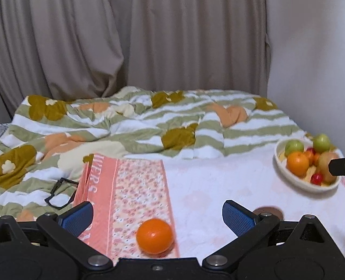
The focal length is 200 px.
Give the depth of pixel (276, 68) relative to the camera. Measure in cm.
127.9 cm
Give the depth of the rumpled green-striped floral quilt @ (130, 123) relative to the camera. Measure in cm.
96.4 cm
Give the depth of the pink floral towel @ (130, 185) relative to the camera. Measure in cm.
41.4 cm
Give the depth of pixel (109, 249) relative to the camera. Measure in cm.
28.3 cm
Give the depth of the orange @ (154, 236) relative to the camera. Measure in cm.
26.8 cm
